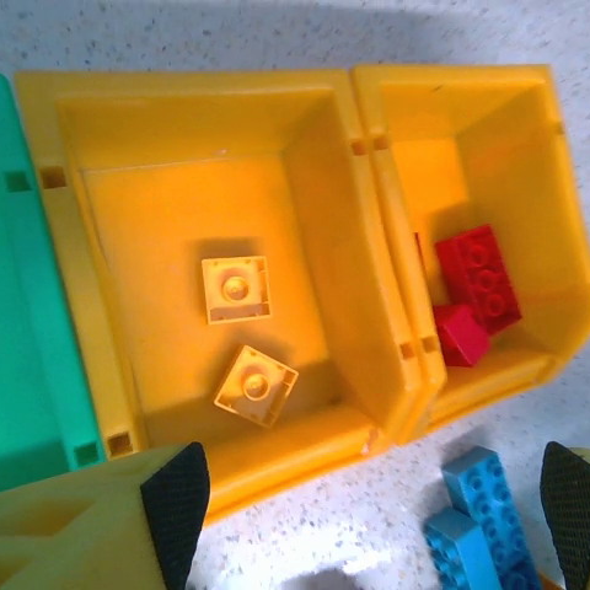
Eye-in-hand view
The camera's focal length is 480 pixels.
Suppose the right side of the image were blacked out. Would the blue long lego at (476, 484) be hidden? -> yes
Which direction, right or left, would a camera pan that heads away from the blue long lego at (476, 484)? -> left
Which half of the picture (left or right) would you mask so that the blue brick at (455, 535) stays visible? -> left
